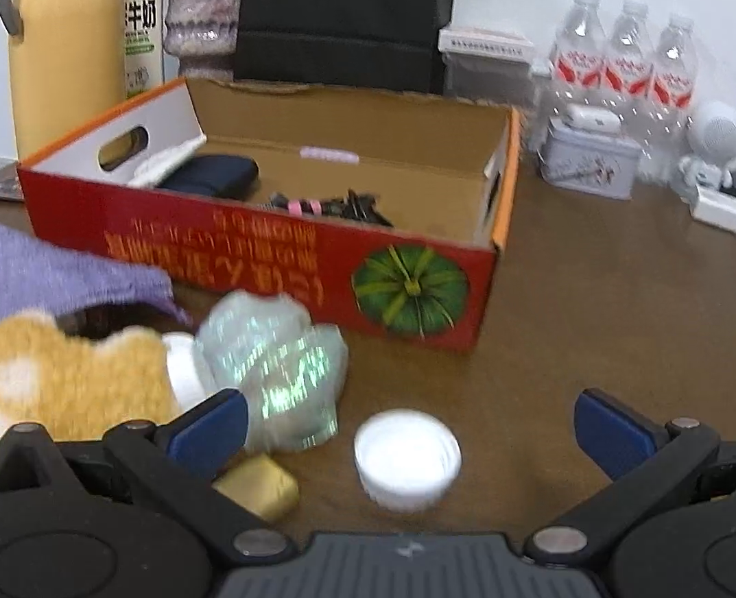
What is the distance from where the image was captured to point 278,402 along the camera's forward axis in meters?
0.190

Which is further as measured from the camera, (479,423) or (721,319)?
(721,319)

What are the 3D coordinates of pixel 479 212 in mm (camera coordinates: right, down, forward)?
(87, -68, 390)

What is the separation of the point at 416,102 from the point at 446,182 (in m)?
0.074

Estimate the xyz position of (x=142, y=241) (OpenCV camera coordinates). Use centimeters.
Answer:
(-13.7, -3.3, 28.7)

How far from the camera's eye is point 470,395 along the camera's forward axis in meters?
0.246

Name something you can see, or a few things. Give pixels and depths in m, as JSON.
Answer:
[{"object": "tin", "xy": [593, 158], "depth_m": 0.494}, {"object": "plush toy", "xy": [65, 386], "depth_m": 0.159}, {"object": "dark pouch", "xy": [212, 172], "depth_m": 0.373}, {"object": "white round cap", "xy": [408, 458], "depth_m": 0.186}, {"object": "purple cloth", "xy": [24, 282], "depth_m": 0.213}]

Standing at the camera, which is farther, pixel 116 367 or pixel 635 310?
pixel 635 310

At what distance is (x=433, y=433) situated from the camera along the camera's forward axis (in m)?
0.198

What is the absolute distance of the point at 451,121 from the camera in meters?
0.413

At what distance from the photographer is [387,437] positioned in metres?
0.194

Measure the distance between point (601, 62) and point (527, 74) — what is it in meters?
0.129

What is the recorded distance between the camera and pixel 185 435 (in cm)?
9.9

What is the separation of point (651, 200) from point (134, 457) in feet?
1.915

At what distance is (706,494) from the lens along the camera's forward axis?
72 millimetres

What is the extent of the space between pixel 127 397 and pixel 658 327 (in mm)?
310

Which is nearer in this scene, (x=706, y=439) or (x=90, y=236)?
(x=706, y=439)

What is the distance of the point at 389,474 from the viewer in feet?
0.590
